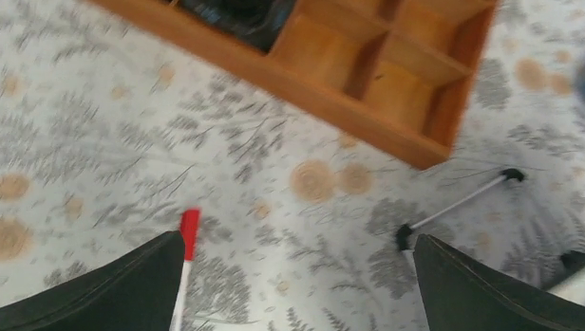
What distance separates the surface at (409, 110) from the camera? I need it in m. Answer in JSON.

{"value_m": 0.397}

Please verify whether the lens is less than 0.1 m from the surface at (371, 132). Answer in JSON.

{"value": false}

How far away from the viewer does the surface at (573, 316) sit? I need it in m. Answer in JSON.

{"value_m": 0.072}

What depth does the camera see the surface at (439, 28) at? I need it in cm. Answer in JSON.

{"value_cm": 42.8}

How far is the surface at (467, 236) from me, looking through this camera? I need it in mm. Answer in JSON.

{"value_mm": 382}

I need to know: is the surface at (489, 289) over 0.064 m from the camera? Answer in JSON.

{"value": true}

